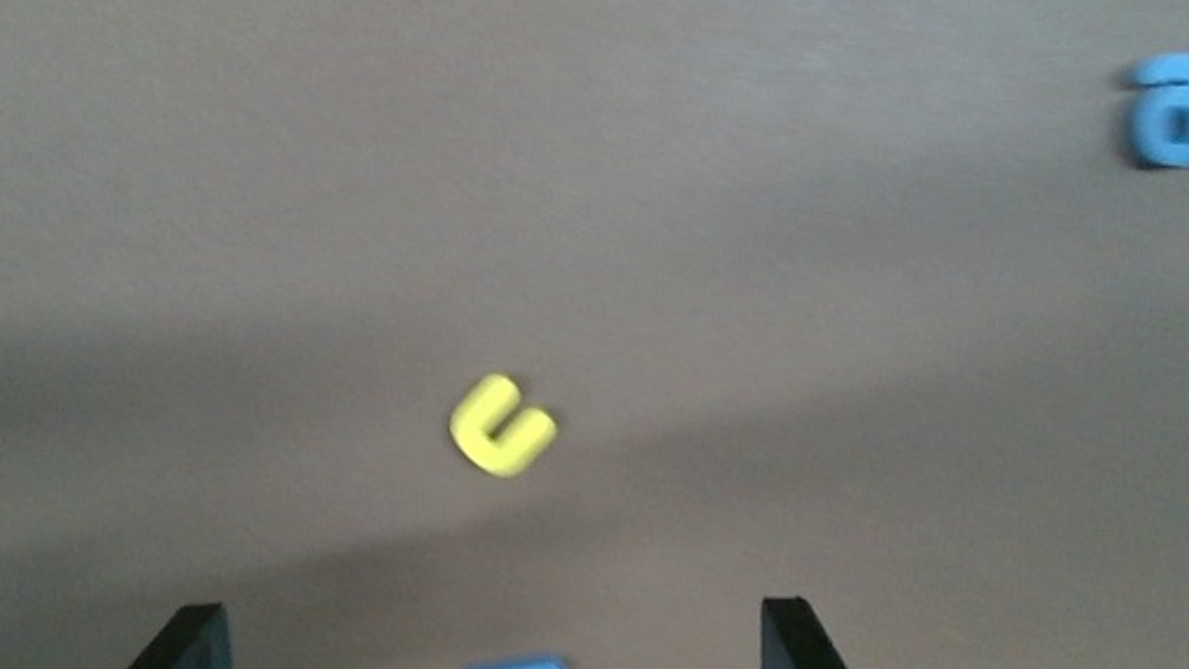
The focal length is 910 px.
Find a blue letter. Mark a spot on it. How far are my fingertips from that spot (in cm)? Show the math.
Where the fingertips would meet: at (498, 614), depth ≈ 16.4 cm
Blue letter: at (1183, 113), depth ≈ 26.8 cm
Forward = object depth − fingertip depth = 26.8 − 16.4 = 10.4 cm
Right of the fingertips ≈ 19.9 cm
Down from the fingertips ≈ -11.2 cm
Total distance = √(forward² + right² + down²) = √(10.4² + 19.9² + (-11.2)²) = 25.1 cm
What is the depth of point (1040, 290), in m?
0.275
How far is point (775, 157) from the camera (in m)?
0.267
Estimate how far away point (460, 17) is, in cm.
25.7
